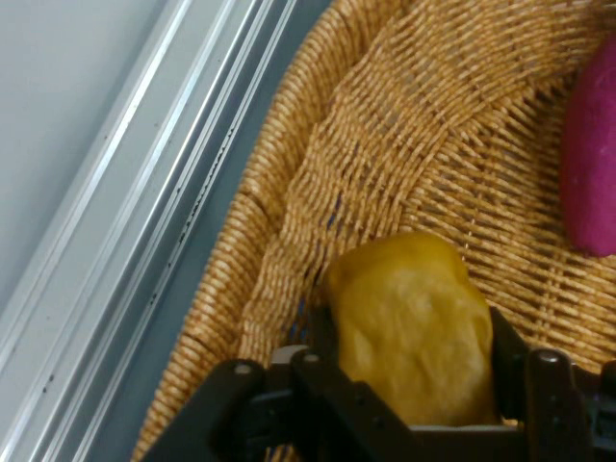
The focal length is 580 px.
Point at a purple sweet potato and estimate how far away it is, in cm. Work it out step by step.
Position in the image: (589, 135)
Edges: (588, 64), (588, 252)
Apparent span = 252 - 64 = 188 px
Real span: about 6.9 cm
Depth = focal length * real span / apparent span = 580 * 6.9 / 188 = 21.3 cm
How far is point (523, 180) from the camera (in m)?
0.237
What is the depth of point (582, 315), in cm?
21.9
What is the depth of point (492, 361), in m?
0.166
